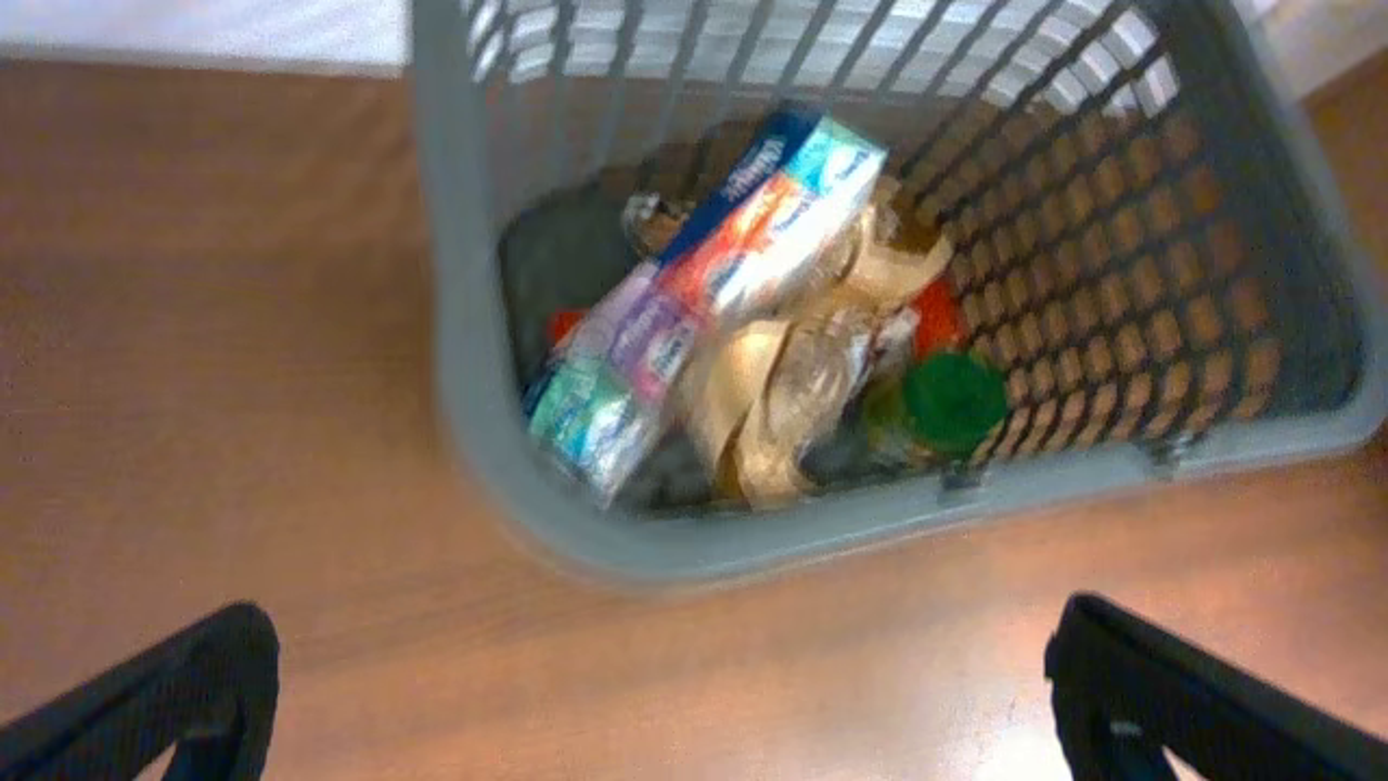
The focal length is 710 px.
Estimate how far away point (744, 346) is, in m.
0.39
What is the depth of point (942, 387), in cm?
46.7
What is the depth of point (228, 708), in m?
0.07
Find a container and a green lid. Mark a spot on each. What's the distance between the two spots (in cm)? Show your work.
Container: at (1107, 161), depth ≈ 44.0 cm
Green lid: at (950, 387), depth ≈ 46.8 cm
Gap across the image ≈ 16.8 cm
Depth gap = 46.8 − 44.0 = 2.8 cm
Total distance = √(gap across the image² + depth gap²) = √(16.8² + 2.8²) = 17.0 cm
